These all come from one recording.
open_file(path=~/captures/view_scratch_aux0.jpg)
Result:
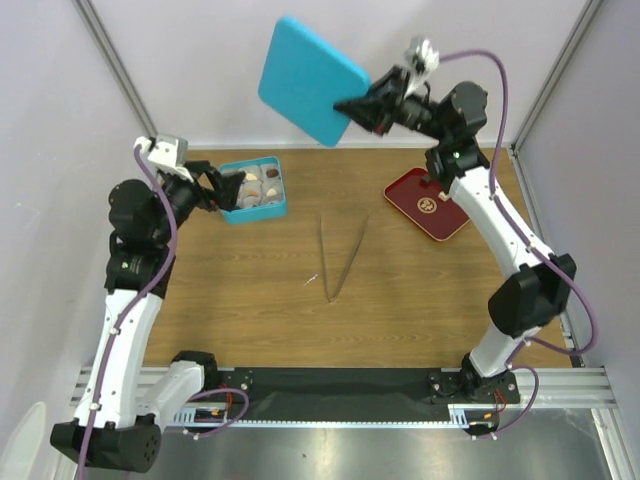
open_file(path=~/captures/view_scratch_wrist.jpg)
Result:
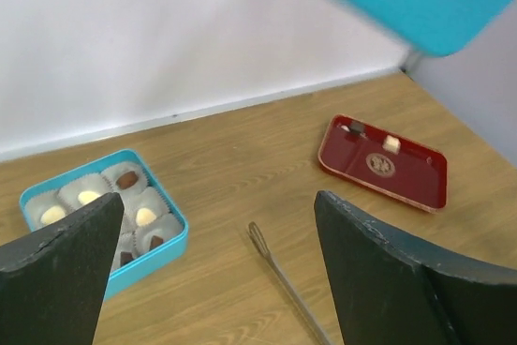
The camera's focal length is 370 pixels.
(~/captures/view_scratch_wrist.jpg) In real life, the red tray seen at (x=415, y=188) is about 241 mm long.
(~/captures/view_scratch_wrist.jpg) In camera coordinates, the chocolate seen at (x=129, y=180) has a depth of 591 mm.
